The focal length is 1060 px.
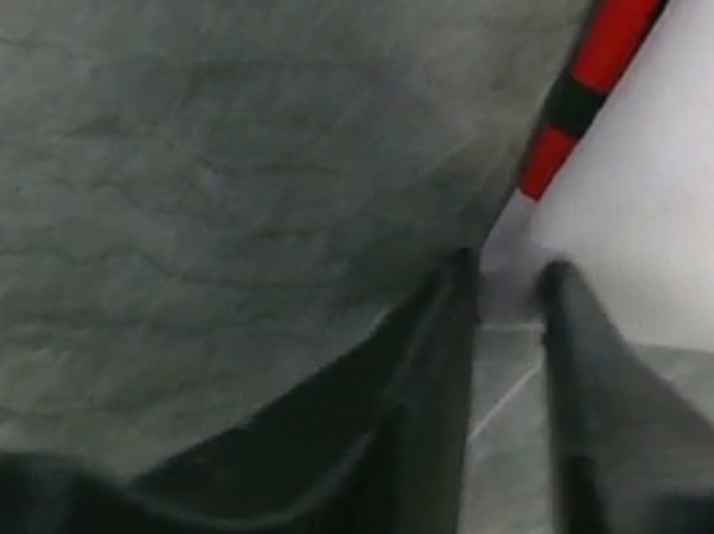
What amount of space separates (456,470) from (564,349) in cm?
3.3

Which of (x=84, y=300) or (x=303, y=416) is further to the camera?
(x=84, y=300)

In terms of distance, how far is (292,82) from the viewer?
0.424 feet

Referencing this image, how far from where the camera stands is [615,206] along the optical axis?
0.442ft

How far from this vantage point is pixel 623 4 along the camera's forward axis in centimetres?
12.7

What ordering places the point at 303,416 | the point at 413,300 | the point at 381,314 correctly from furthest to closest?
the point at 381,314, the point at 413,300, the point at 303,416

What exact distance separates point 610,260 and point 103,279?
64mm

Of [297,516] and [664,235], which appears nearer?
[297,516]

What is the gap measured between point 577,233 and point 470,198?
0.017m

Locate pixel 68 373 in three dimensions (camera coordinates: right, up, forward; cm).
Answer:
(-3.5, -1.3, 14.2)

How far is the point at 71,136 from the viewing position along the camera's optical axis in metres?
0.125

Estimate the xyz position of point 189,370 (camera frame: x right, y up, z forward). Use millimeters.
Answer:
(-21, -13, 148)

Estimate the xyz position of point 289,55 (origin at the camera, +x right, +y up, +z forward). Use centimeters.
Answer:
(-0.8, 2.5, 12.7)

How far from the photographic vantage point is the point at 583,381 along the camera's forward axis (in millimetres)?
97

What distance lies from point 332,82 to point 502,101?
0.078ft

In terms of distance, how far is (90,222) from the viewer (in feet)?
0.432

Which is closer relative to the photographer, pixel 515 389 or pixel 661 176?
pixel 661 176

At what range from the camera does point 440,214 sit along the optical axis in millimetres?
146

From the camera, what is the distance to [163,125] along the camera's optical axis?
127 millimetres

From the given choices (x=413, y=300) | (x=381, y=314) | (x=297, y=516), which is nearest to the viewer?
(x=297, y=516)

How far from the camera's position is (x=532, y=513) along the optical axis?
18.7cm

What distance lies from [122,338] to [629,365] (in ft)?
0.225

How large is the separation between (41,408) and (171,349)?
0.67 inches
